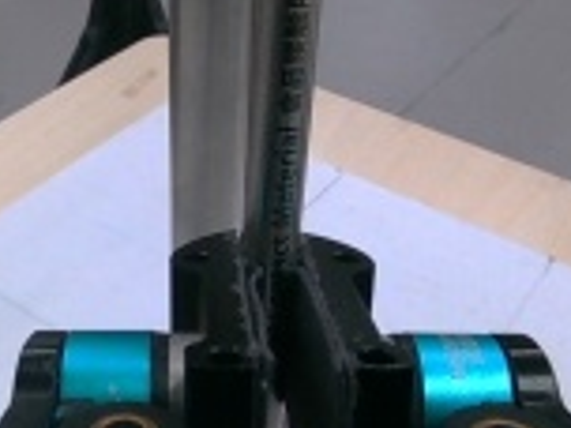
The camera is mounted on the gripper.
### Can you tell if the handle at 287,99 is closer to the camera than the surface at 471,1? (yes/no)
Yes

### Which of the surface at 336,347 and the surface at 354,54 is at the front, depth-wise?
The surface at 336,347

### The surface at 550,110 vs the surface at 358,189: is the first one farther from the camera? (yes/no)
Yes

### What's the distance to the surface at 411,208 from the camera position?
473 millimetres

